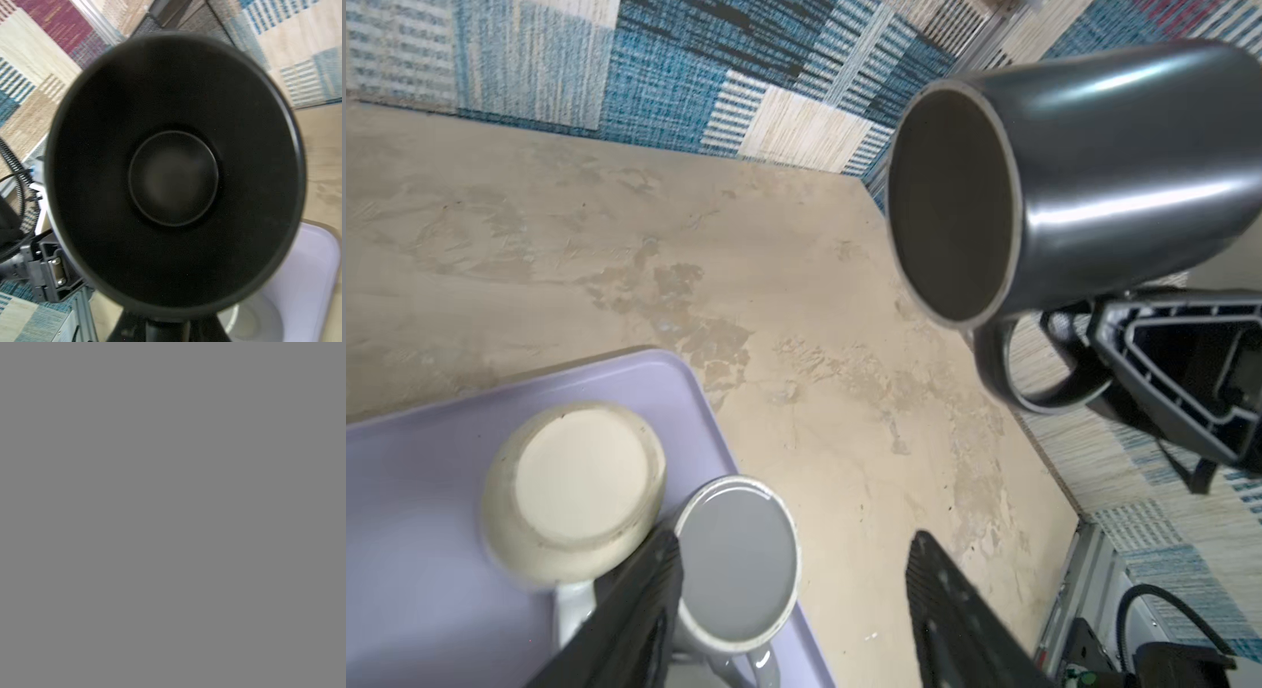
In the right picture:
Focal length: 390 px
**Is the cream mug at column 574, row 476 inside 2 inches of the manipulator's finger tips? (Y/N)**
N

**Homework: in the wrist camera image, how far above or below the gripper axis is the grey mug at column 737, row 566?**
down 4.0 inches

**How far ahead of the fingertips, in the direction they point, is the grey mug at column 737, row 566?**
2.5 inches

